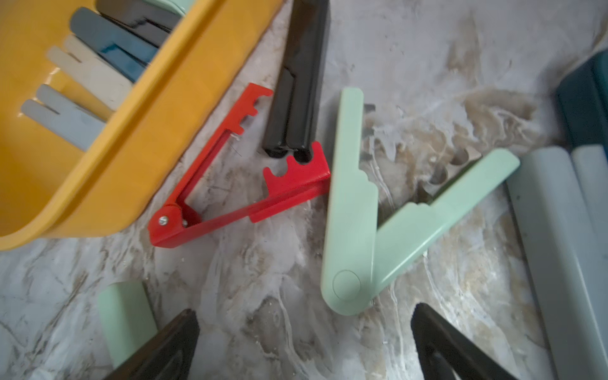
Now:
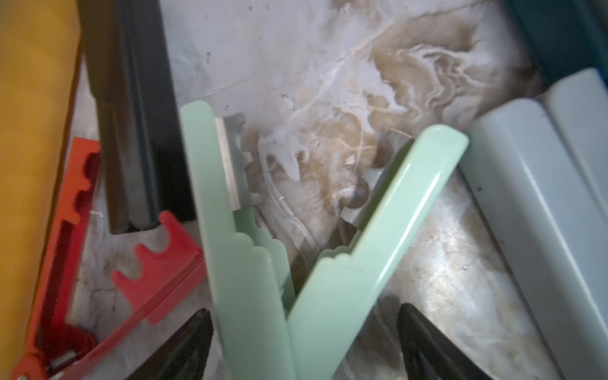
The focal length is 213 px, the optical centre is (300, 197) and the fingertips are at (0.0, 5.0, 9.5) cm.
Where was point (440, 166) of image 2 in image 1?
[498, 173]
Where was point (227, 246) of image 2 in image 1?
[350, 176]
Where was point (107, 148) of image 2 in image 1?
[279, 96]
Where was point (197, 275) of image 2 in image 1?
[305, 195]
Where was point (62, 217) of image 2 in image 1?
[226, 127]
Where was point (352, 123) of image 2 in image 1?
[440, 137]
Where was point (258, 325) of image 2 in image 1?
[359, 227]
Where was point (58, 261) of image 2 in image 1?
[210, 154]
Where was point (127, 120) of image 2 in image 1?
[303, 86]
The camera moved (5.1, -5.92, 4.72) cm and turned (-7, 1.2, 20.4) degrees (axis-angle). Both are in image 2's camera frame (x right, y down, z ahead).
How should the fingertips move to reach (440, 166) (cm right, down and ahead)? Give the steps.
Same point in image 1: (498, 173)
Lens distortion: small
With the camera's turn undone = (498, 173) rotated by (7, -1.2, -20.4) degrees = (472, 78)
Parallax in y = 78 - 166 = -88 px
Pixels from centre = 78 - 197 = -119 px
Depth = (focal length * move down - pixels from centre * move ahead) / parallax = (213 * (-5.92) - (-119) * 4.72) / (-88) = (-1260.96 - (-561.68)) / (-88) = -699.28 / (-88) = 7.9 cm
Right of the camera = (x - centre x) * depth / focal length = (440 - 300) * 7.9 / 213 = 5.2 cm
Down from the camera = (y - centre y) * depth / focal length = (166 - 197) * 7.9 / 213 = -1.1 cm
From the fingertips = (right, down, depth) - fingertips = (5.2, -1.1, 7.9) - (0.0, 5.0, 9.5) = (5.2, -6.1, -1.6) cm
Between the fingers? no
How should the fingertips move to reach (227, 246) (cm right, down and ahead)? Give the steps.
Same point in image 1: (350, 176)
Lens distortion: small
With the camera's turn undone = (350, 176) rotated by (7, -1.2, -20.4) degrees = (331, 134)
Parallax in y = 134 - 246 = -112 px
Pixels from centre = 134 - 197 = -63 px
Depth = (focal length * move down - pixels from centre * move ahead) / parallax = (213 * (-5.92) - (-63) * 4.72) / (-112) = (-1260.96 - (-297.36)) / (-112) = -963.6 / (-112) = 8.6 cm
Right of the camera = (x - centre x) * depth / focal length = (227 - 300) * 8.6 / 213 = -2.9 cm
Down from the camera = (y - centre y) * depth / focal length = (246 - 197) * 8.6 / 213 = 2.0 cm
From the fingertips = (right, down, depth) - fingertips = (-2.9, 2.0, 8.6) - (0.0, 5.0, 9.5) = (-2.9, -3.0, -0.9) cm
Between the fingers? no
